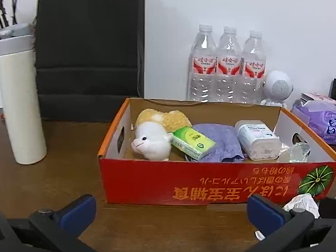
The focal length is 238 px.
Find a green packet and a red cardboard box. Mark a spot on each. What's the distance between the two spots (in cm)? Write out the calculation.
Green packet: at (194, 142), depth ≈ 37.6 cm
Red cardboard box: at (205, 182), depth ≈ 27.3 cm
Gap across the image ≈ 4.5 cm
Depth gap = 37.6 - 27.3 = 10.3 cm
Distance = √(gap across the image² + depth gap²) = √(4.5² + 10.3²) = 11.2 cm
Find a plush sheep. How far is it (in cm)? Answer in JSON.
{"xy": [152, 139], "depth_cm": 36.4}
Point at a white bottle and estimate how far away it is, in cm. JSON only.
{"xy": [257, 138], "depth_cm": 38.8}
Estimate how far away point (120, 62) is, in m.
0.47
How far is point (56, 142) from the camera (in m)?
0.43
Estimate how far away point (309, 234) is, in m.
0.08
